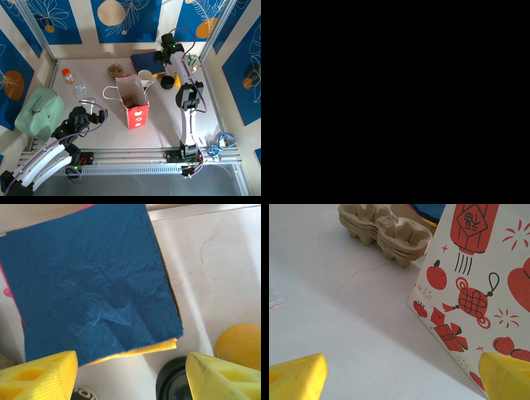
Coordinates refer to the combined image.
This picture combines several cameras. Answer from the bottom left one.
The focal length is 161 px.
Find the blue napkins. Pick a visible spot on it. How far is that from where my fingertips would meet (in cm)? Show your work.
Where the fingertips would meet: at (131, 359), depth ≈ 9.4 cm
Blue napkins: at (94, 285), depth ≈ 20.6 cm
Ahead = object depth - fingertip depth = 20.6 - 9.4 = 11.2 cm
Right of the fingertips ≈ -4.7 cm
Down from the fingertips ≈ -5.4 cm
Total distance = √(ahead² + right² + down²) = √(11.2² + (-4.7)² + (-5.4)²) = 13.3 cm
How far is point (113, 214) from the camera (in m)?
0.211
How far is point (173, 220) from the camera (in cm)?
27.5
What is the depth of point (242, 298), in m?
0.246
